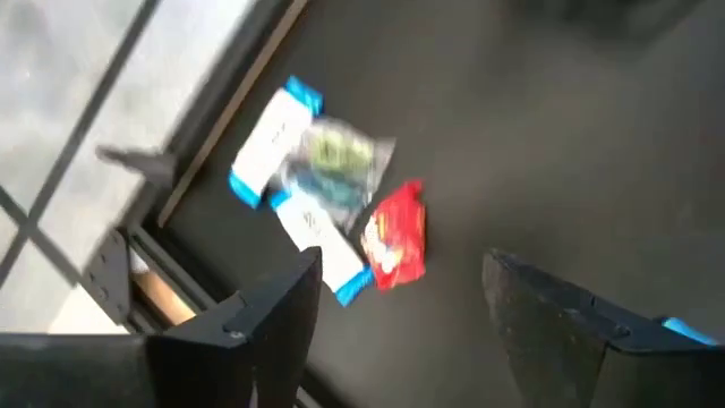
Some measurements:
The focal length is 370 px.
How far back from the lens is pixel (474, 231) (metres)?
0.239 metres

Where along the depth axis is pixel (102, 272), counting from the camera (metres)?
0.309 metres

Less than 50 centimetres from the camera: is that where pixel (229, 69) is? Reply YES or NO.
YES

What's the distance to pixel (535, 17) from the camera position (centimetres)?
23.3 centimetres

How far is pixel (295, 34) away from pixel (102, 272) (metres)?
0.255 metres

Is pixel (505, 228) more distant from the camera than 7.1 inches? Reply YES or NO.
YES

